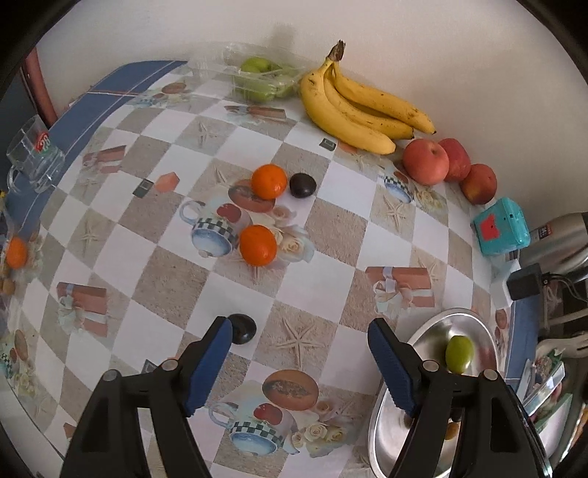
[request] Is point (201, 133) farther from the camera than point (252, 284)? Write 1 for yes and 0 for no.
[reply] 1
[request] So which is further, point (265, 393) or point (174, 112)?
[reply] Point (174, 112).
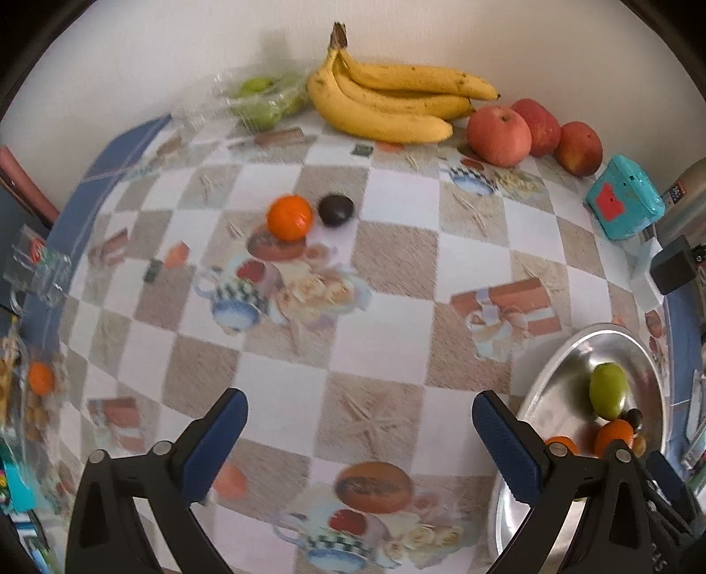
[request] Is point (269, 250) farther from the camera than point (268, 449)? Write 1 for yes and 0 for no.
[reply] 1
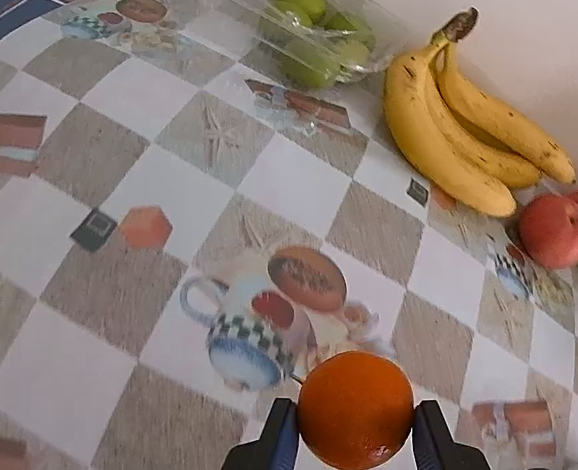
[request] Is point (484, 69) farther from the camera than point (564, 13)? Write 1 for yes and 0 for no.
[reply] 1
